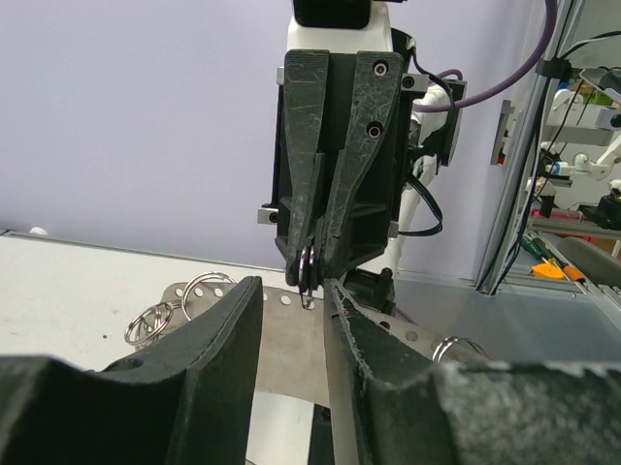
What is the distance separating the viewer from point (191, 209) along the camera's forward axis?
83.6 cm

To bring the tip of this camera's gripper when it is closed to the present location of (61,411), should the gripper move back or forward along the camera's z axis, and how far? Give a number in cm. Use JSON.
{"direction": "back", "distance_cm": 11.4}

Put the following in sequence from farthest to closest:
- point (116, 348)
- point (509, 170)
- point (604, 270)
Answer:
point (604, 270), point (509, 170), point (116, 348)

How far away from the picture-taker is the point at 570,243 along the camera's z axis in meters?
1.038

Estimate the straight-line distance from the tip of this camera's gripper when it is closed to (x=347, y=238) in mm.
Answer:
43

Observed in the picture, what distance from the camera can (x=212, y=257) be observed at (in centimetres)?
87.2

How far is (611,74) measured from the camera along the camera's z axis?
0.580 m

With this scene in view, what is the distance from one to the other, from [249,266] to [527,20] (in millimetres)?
632

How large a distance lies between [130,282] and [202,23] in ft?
1.489

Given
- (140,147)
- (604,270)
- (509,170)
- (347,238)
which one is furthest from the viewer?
(604,270)

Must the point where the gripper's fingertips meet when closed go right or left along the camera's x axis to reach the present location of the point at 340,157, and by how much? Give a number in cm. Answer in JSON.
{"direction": "right", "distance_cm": 2.0}

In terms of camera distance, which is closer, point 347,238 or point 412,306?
point 347,238

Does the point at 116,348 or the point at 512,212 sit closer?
the point at 116,348

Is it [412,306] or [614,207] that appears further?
[614,207]

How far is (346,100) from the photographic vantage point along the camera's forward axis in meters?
0.213

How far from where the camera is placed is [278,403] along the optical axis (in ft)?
1.654

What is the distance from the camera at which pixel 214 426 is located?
7.4cm

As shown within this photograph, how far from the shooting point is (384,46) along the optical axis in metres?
0.220

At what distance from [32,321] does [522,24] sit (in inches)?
34.19

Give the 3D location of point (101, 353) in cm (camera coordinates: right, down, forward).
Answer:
(-28.0, 16.2, 55.4)

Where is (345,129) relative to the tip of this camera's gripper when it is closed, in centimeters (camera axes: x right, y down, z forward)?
(2.5, -7.1, 6.4)

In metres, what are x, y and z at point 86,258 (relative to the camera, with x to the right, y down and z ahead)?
(-0.418, 0.048, 0.776)

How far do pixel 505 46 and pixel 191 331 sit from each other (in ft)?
2.446

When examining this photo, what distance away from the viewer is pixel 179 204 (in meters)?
0.834

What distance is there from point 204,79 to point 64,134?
307mm

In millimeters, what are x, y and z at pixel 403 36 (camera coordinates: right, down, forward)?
(63, -133, 285)

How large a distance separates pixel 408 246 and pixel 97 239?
65.1cm
